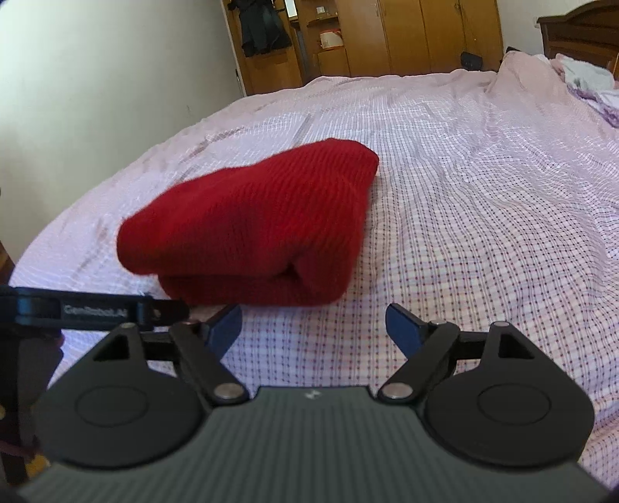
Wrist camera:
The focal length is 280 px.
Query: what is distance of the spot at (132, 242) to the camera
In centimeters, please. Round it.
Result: 21 centimeters
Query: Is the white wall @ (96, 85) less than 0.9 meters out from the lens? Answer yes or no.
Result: no
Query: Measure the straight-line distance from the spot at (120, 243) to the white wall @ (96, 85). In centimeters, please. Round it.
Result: 201 centimeters
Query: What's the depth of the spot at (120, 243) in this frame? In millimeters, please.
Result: 217 millimeters
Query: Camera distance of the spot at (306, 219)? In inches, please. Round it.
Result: 7 inches
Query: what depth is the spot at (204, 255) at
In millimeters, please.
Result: 189 millimeters
